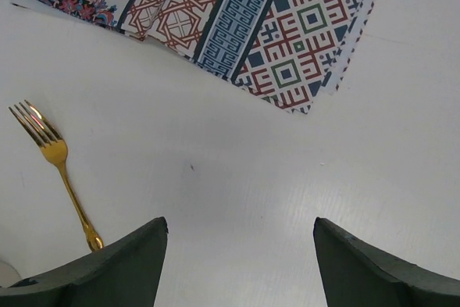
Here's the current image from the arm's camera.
<question>Looking down the gripper's axis, how far ahead of the tips is the gold fork?</question>
<answer>approx. 0.160 m</answer>
<question>Looking at the image, how far left or right of the fingertips is the gold fork?</question>
<answer>0.202 m left</answer>
